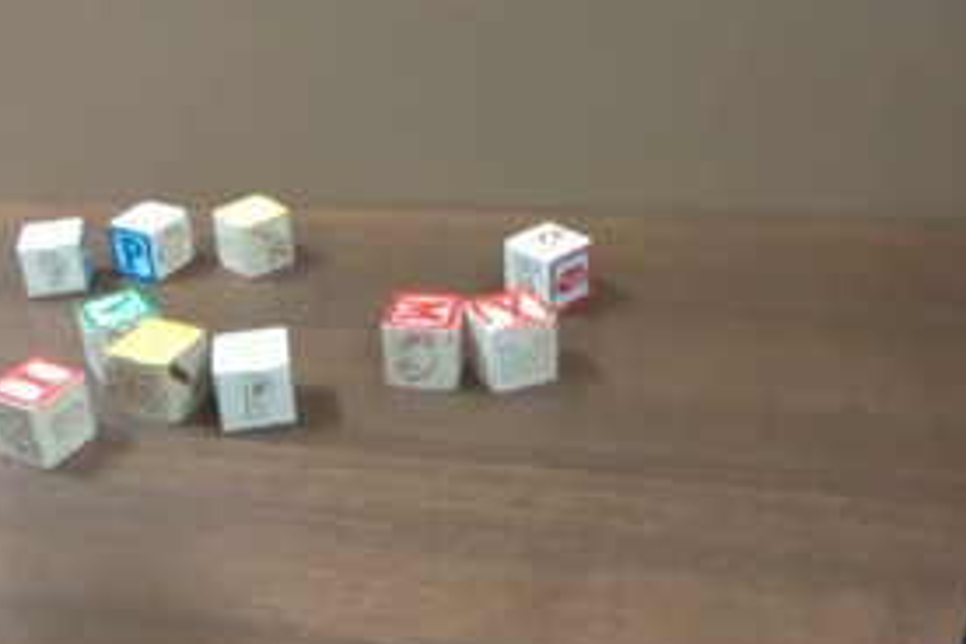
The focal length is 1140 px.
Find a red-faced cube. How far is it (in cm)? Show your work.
Pixel: (36, 393)
Opposite edges: (26, 363), (51, 465)
Apparent size = √((51 − 26)² + (465 − 363)²) = 105 px
True size ≈ 4.1 cm
Depth = focal length × true size / apparent size = 1140 × 4.1 / 105 = 44.5 cm
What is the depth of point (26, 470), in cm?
44.4
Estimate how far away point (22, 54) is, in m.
0.666
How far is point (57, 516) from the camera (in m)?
0.417
